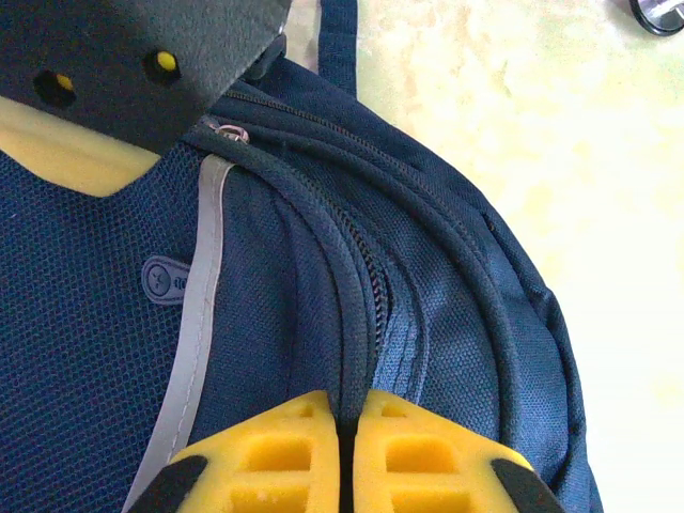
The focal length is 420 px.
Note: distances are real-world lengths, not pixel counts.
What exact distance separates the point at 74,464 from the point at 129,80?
0.322 feet

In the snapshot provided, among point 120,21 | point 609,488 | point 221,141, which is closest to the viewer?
point 120,21

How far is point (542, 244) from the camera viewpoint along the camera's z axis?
0.784 ft

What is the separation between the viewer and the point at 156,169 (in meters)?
0.120

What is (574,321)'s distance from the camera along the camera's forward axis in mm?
228

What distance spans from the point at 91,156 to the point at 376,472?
74 mm

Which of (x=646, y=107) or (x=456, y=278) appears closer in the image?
(x=456, y=278)

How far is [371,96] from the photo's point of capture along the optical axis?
0.266m

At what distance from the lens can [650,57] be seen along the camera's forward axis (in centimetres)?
26.3

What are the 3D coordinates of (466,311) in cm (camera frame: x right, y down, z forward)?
(3.4, 1.5, 11.4)

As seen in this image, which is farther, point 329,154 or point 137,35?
point 329,154

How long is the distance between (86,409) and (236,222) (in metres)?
0.064

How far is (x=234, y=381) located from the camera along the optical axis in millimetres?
102

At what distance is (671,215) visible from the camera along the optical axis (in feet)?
0.784

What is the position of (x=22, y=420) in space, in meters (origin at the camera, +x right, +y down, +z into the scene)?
(-0.085, 0.044, 0.111)

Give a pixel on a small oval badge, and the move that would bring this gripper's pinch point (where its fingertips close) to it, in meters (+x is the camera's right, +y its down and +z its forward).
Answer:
(171,282), offset (-0.047, -0.023, 0.018)

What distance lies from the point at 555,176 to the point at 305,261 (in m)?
0.209

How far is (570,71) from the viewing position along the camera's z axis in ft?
0.864
